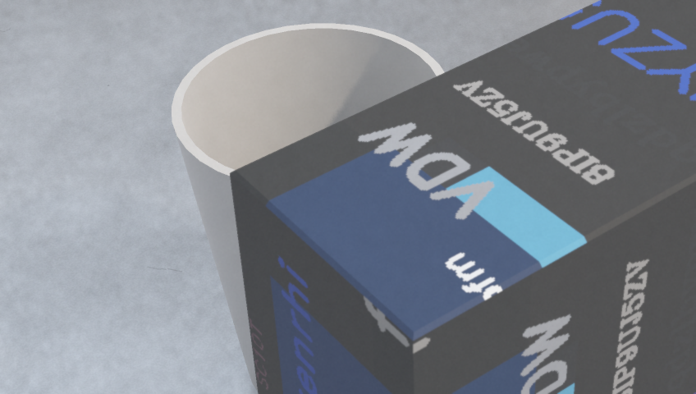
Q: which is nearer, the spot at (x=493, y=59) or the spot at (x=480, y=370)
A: The spot at (x=480, y=370).
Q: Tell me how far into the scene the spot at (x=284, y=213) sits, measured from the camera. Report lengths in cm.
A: 23.2 centimetres.
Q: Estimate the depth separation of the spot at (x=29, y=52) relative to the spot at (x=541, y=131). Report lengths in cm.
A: 39.4 centimetres.
